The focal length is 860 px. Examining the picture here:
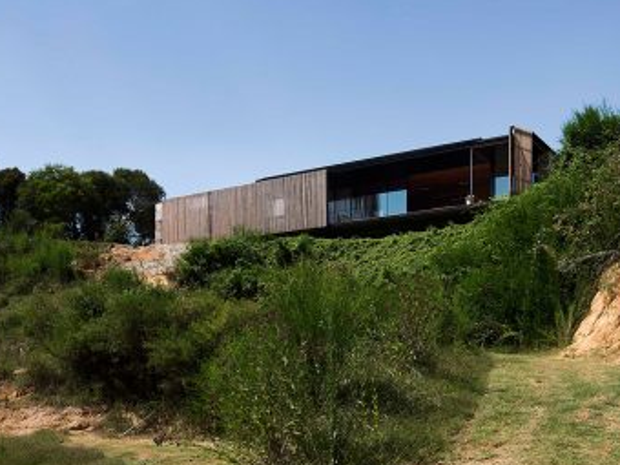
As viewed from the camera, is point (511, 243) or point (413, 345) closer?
point (413, 345)

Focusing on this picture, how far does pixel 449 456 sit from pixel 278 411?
1.49m

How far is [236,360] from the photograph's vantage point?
26.8 ft

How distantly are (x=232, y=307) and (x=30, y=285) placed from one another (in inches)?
479

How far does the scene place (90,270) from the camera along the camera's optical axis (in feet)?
81.1

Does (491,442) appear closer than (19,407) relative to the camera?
Yes

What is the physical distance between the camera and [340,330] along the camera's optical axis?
28.1 feet

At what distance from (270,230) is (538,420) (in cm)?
2333

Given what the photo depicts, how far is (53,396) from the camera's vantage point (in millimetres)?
15576

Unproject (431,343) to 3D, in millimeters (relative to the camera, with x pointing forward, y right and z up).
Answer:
(10534, 1503, -1379)

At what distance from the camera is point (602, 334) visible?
13214 millimetres

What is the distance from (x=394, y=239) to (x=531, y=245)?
6.45 m

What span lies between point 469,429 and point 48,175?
49.1 metres

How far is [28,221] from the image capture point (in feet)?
117

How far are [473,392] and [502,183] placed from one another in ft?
51.3

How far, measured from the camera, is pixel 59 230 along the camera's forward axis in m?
31.0

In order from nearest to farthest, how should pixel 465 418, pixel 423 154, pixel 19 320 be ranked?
pixel 465 418 < pixel 19 320 < pixel 423 154

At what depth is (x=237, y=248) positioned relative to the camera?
22292mm

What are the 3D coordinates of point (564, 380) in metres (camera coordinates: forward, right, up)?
(9.38, 2.85, -1.67)

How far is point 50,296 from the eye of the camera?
1895 cm

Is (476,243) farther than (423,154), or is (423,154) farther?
(423,154)

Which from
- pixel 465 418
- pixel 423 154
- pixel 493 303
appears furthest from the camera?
pixel 423 154

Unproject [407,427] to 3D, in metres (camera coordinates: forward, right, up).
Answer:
(7.68, 0.88, -1.75)
